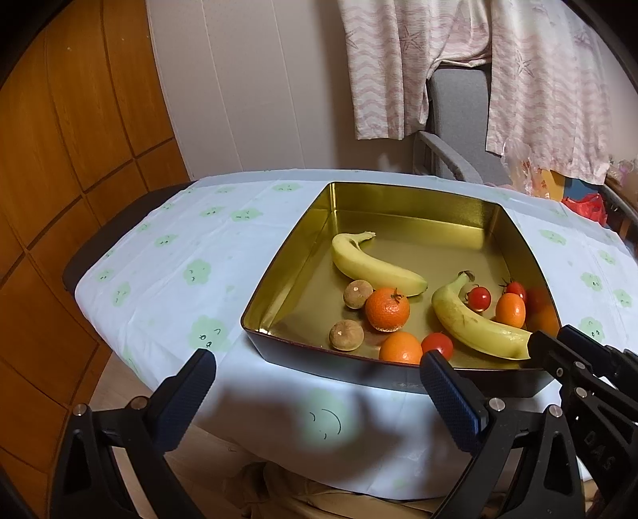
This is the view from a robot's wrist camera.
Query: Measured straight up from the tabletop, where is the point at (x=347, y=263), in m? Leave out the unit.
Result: 0.030
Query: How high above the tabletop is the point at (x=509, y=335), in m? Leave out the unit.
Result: 0.026
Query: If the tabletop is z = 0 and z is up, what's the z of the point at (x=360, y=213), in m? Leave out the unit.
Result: 0.000
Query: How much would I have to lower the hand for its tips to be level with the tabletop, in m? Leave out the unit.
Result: 0.080
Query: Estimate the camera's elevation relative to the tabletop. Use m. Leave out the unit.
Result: 0.194
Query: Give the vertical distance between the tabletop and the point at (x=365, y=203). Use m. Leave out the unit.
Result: 0.017
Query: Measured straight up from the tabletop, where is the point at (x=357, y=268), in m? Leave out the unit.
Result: 0.029
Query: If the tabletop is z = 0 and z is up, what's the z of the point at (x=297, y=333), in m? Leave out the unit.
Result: 0.000
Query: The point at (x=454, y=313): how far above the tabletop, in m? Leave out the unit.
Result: 0.025
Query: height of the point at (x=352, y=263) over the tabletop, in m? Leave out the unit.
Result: 0.031
